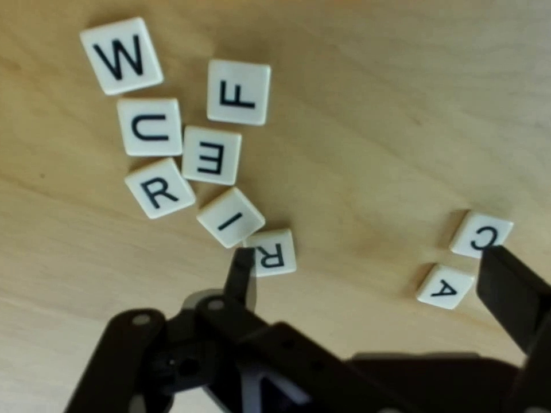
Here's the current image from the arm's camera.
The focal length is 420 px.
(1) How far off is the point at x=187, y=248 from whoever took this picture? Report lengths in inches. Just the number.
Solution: 6.5
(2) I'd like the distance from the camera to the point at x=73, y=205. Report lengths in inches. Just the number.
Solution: 6.1
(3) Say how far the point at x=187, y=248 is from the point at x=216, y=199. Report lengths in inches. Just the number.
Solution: 1.0
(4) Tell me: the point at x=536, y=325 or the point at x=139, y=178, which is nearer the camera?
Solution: point at x=536, y=325
